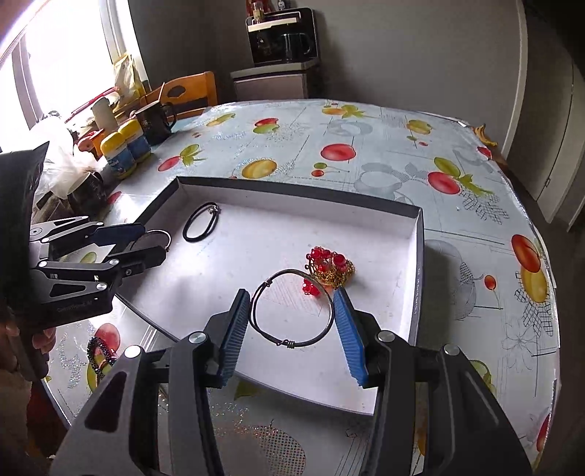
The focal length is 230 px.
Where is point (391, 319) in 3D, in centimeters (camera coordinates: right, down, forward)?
(7.9, 6.1, 15.5)

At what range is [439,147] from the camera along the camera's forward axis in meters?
0.32

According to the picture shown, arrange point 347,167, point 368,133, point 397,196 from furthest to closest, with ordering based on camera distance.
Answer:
1. point 368,133
2. point 347,167
3. point 397,196

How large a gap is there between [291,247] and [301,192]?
2.14 inches

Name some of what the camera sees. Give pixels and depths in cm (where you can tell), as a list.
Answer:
- shallow dark box [300,192]: 21.6 cm
- beaded bracelet [97,355]
- wooden chair [183,93]: 65.7 cm
- coffee machine [282,37]
- black mug [157,121]: 46.7 cm
- black cord bracelet [202,222]

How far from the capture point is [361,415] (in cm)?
8.8

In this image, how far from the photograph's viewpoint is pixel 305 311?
17.0 centimetres

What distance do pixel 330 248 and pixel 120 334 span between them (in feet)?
0.77

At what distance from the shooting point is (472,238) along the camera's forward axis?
0.620 feet

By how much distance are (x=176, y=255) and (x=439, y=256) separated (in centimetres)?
27.4

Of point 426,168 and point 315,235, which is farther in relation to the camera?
point 426,168

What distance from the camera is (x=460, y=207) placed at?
0.22 meters

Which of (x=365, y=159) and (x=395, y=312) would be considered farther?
(x=365, y=159)

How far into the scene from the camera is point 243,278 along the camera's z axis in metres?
0.20

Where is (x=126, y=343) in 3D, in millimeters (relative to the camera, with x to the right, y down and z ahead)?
(-164, 103, 165)

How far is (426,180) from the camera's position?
259 mm

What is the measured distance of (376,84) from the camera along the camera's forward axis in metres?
1.00

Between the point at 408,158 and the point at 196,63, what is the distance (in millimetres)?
1390
